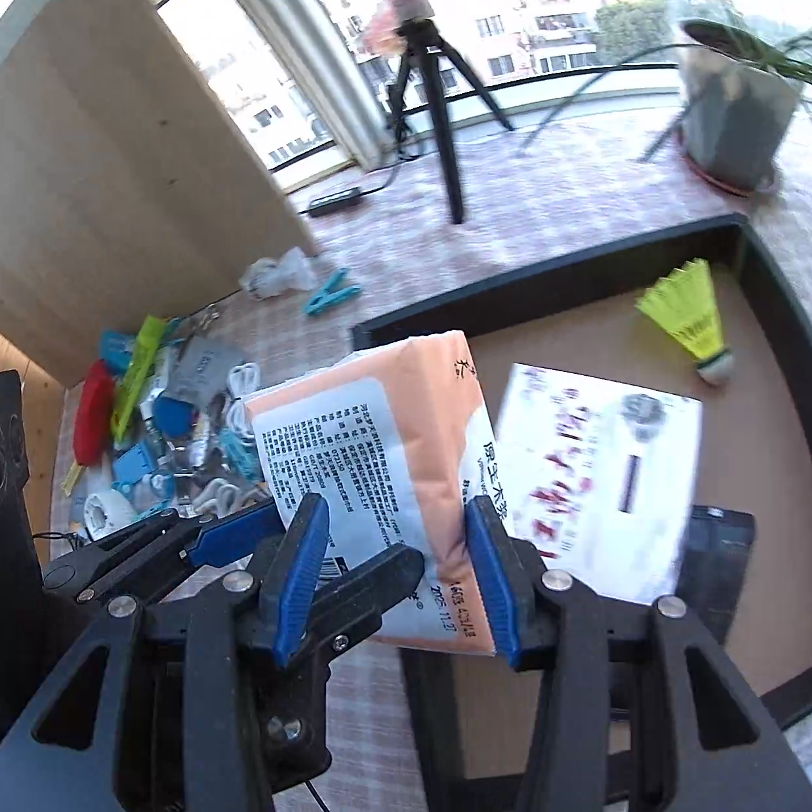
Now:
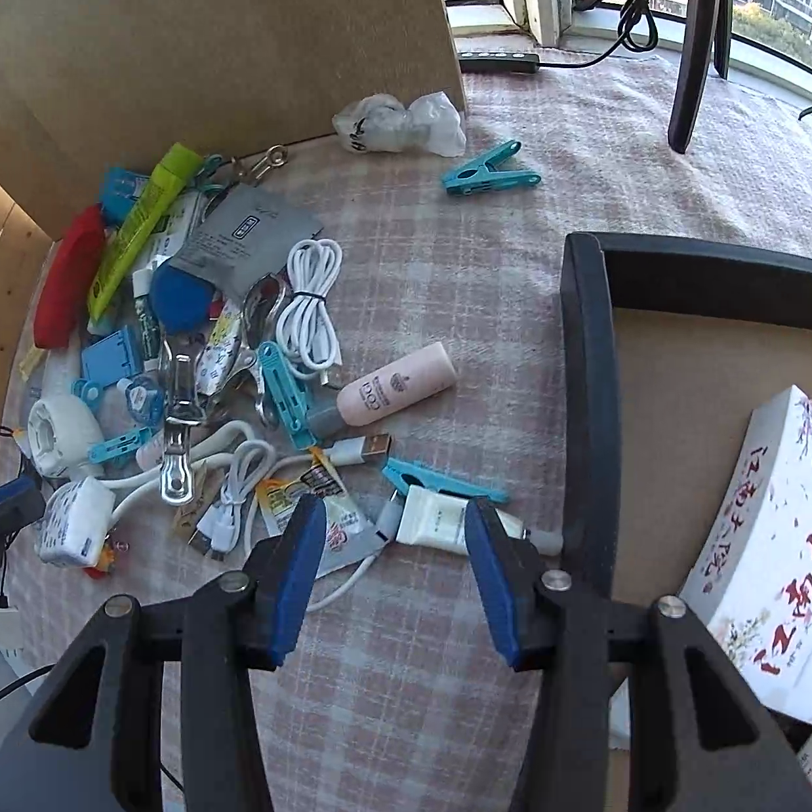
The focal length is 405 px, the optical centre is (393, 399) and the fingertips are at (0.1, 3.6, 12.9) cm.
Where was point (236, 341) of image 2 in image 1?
[209, 433]
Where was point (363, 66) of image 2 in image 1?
[245, 240]
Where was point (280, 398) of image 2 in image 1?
[236, 458]
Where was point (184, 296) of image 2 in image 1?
[175, 413]
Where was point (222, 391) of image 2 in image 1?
[205, 463]
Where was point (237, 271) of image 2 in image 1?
[202, 393]
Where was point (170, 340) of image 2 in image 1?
[172, 441]
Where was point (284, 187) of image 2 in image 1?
[222, 333]
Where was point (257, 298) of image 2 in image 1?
[217, 407]
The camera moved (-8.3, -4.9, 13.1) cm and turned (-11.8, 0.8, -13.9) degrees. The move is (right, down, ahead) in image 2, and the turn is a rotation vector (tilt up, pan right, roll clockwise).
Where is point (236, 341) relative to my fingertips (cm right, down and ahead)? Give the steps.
Same point in image 1: (209, 433)
Lens distortion: too large to triangulate
Estimated depth ≈ 20.7 cm
Right of the camera ≈ -8.6 cm
Down from the camera ≈ -3.2 cm
From the fingertips = (right, down, depth) - fingertips = (-8.6, -3.2, 20.7) - (0.1, 3.6, 12.9) = (-8.7, -6.8, 7.8) cm
Would the fingertips close on that exact spot? no
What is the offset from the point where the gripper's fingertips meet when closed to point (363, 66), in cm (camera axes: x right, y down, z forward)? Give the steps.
Same point in image 1: (245, 240)
Lens distortion: too large to triangulate
Estimated depth ≈ 19.3 cm
Right of the camera ≈ -1.9 cm
Down from the camera ≈ -21.3 cm
From the fingertips = (right, down, depth) - fingertips = (-1.9, -21.3, 19.3) - (0.1, 3.6, 12.9) = (-2.0, -24.9, 6.4) cm
Would the fingertips close on that exact spot? no
